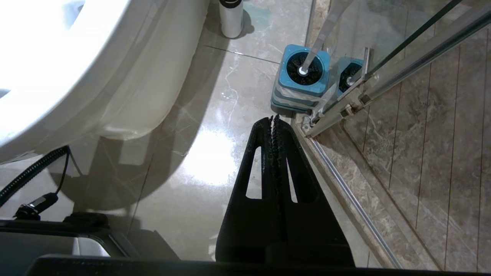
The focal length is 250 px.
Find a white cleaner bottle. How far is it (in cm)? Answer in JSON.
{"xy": [231, 25], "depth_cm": 65.7}
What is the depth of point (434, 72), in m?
0.715
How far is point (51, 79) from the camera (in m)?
0.255
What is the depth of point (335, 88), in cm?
47.0
